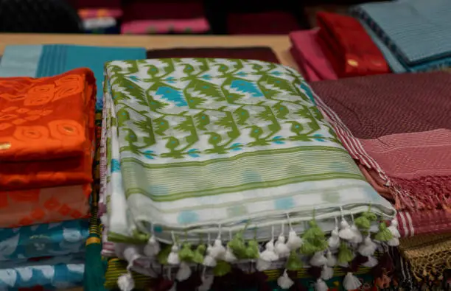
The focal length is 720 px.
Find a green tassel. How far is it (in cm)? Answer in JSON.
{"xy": [313, 239], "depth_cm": 82.3}
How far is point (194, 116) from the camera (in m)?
0.934
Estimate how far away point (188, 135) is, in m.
0.904
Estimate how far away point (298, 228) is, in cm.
82.9
